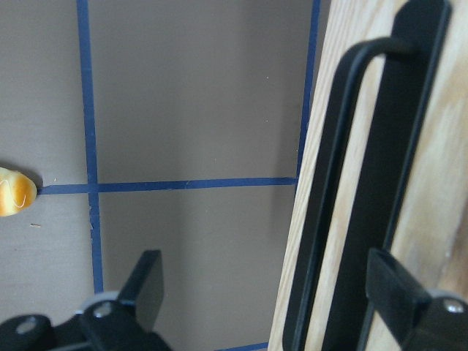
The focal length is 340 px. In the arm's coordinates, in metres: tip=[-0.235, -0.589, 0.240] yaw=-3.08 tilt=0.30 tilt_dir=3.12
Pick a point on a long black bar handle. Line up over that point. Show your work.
Long black bar handle: at (349, 72)
Spot straight below the gripper: (192, 162)
Gap right in the picture ≈ 0.028 m
Gap up in the picture ≈ 0.081 m
Picture right, in the arm's axes = (cos(yaw), sin(yaw)) = (cos(-3.08), sin(-3.08)) = (-0.998, -0.062)
Picture up, in the arm's axes = (-sin(yaw), cos(yaw)) = (0.062, -0.998)
Move = gap right × picture right + gap up × picture up = 0.028 × (-0.998, -0.062) + 0.081 × (0.062, -0.998) = (-0.023, -0.083) m
Goal = tip + move = (-0.235, -0.589) + (-0.023, -0.083) = (-0.258, -0.672) m
Distance to move = √((-0.023)² + (-0.083)²) = 0.086 m
Lined up before the move (within 0.02 m)? 0.086 ≥ 0.02, so no
